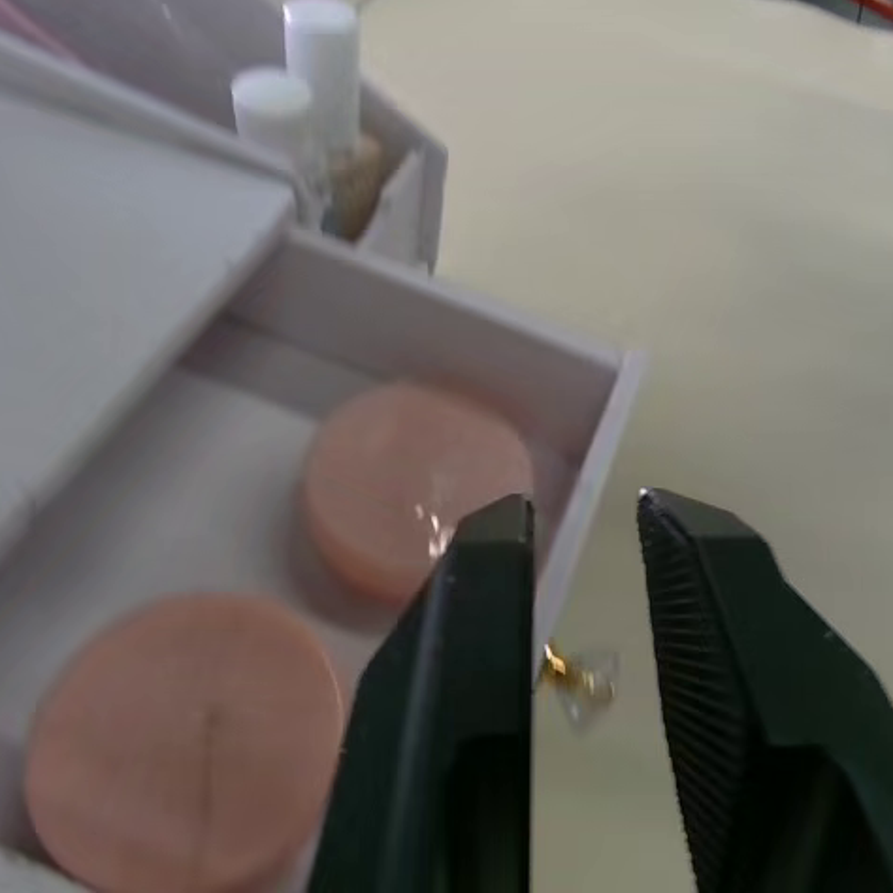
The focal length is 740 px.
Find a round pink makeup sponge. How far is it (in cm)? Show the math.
Pixel: (407, 458)
Endpoints: (321, 550), (481, 409)
Size in pixels = √((481 − 321)² + (550 − 409)²) = 213 px
Physical size ≈ 5.0 cm
Depth = focal length × physical size / size in pixels = 740 × 5.0 / 213 = 17.4 cm
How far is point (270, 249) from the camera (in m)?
0.174
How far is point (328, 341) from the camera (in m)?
0.190
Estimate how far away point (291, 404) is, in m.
0.186
